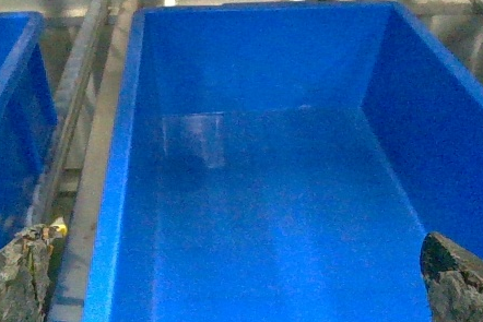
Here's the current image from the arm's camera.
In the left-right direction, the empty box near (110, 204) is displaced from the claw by 7.7 centimetres to the left.
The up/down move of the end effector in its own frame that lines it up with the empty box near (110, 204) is 14.2 centimetres down.
